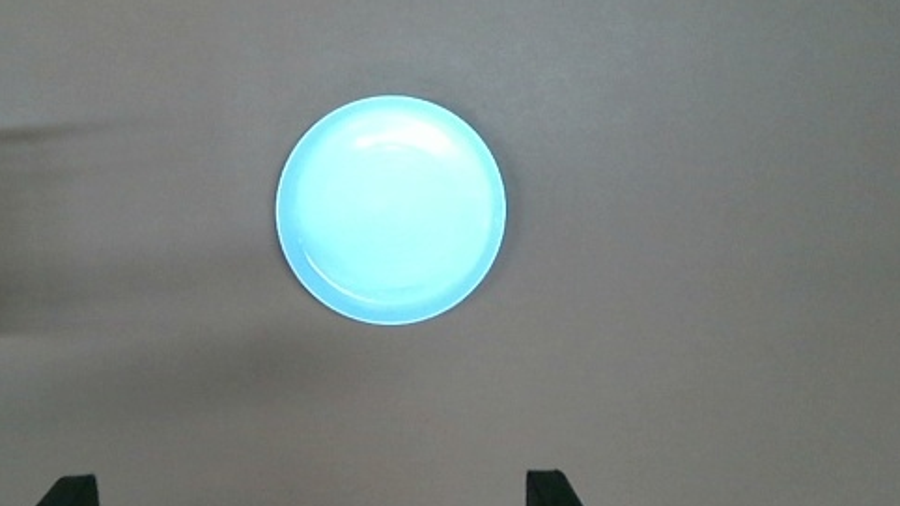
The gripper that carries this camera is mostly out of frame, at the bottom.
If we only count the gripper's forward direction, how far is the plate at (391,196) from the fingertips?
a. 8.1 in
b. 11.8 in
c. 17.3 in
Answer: c
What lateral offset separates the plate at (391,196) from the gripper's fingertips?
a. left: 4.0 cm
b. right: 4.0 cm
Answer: b
